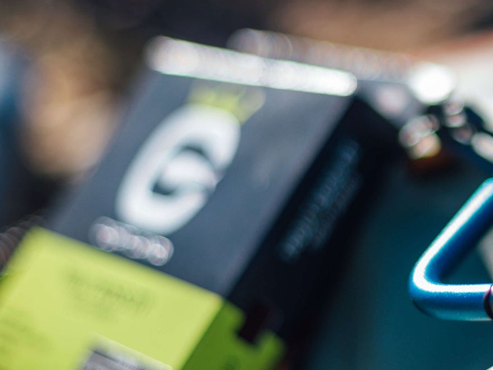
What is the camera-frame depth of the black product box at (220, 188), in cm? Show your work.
Edge pixels: (299, 62), (180, 281)
True span across the line of sight: about 5.4 cm
Apparent span = sqrt((299 - 180)^2 + (281 - 62)^2) = 249 px
Focal length: about 2450 px
Distance from the camera = focal length * true span / apparent span = 2450 * 5.4 / 249 = 53.1 cm
